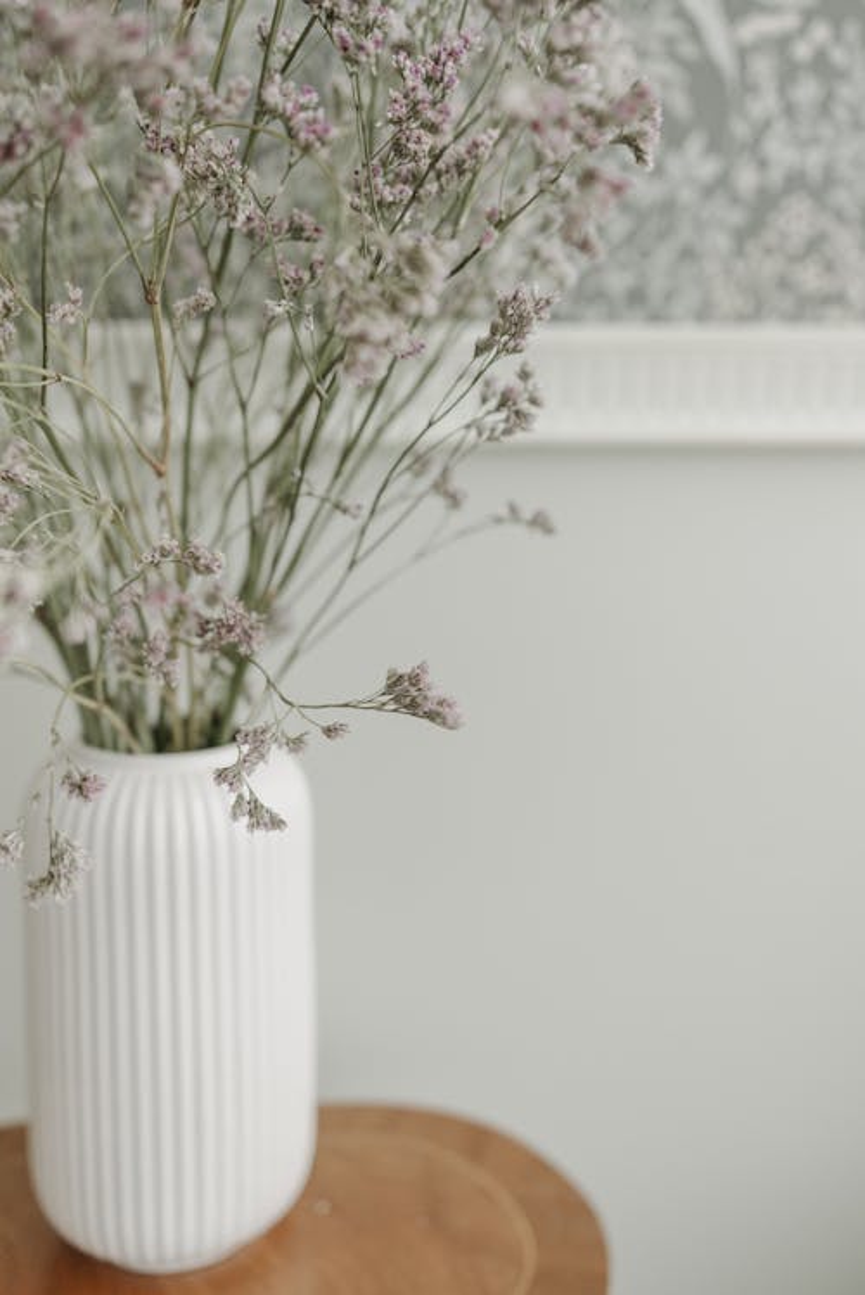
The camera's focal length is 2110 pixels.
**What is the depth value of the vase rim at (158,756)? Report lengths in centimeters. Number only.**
88.3

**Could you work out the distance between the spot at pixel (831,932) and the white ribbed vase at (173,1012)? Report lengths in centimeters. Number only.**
40.7

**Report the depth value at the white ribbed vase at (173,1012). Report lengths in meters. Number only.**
0.889

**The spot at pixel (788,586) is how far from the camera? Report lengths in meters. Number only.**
1.095

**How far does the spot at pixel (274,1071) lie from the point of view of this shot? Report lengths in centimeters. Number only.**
91.8

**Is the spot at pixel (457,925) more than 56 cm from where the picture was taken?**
Yes.

